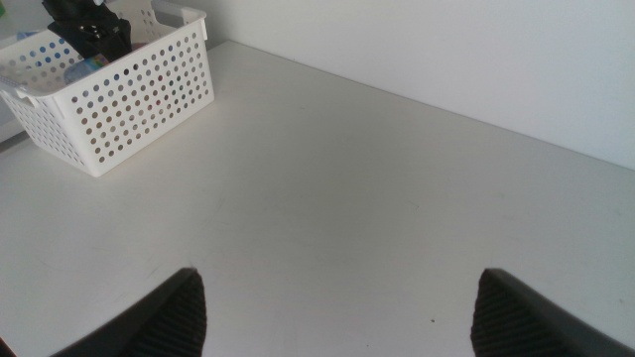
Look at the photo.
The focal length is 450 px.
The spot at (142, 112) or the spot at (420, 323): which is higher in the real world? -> The spot at (142, 112)
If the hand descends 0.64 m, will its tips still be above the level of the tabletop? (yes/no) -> No
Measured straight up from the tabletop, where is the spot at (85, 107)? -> 0.112 m
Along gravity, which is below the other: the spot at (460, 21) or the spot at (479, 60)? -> The spot at (479, 60)
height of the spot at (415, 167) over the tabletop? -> 0.000 m
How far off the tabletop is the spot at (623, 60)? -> 0.129 m
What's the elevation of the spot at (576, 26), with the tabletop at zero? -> 0.160 m
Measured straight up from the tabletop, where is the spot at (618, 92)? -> 0.088 m
